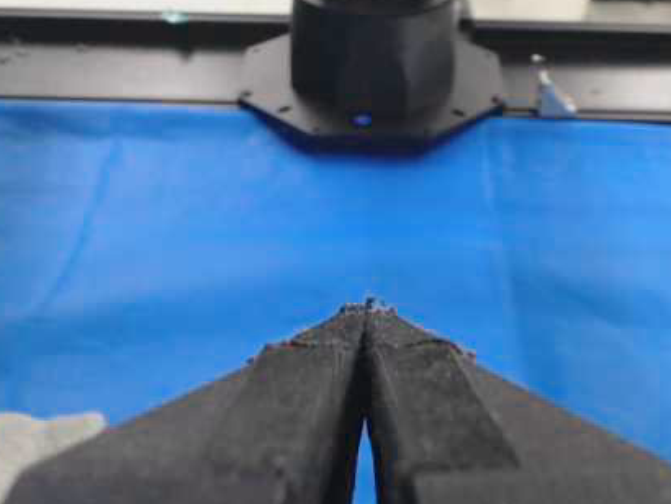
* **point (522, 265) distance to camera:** 629 millimeters
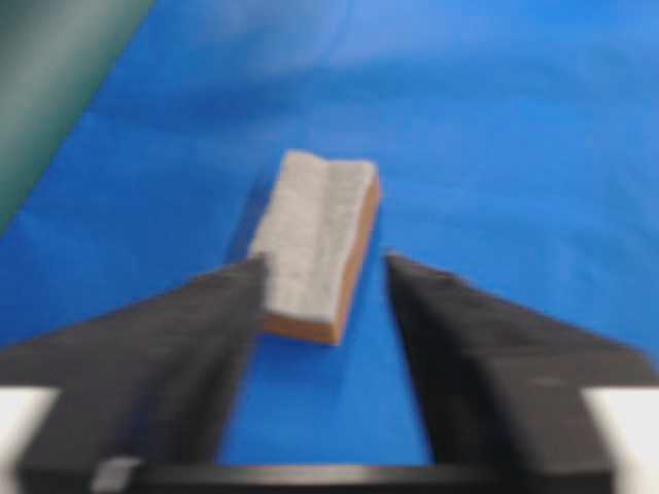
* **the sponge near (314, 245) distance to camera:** 331 millimeters
